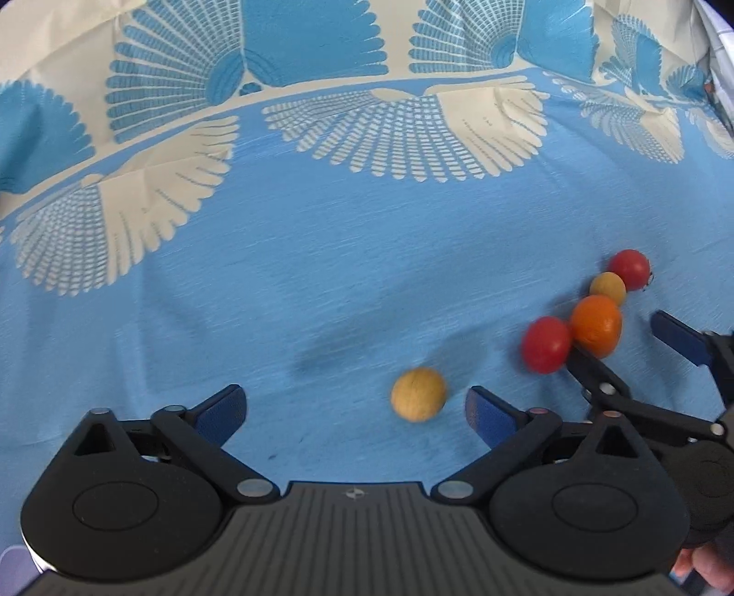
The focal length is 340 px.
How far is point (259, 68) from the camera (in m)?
0.24
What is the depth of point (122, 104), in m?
0.21
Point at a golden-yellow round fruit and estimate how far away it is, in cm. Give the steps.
Location: (419, 392)
Opposite edges: (398, 415), (439, 374)
Size in pixels = √((439 - 398)² + (415 - 374)²) = 58 px
True size ≈ 2.6 cm
Distance = focal length × true size / size in pixels = 340 × 2.6 / 58 = 15.2 cm
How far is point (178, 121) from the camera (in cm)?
24.7
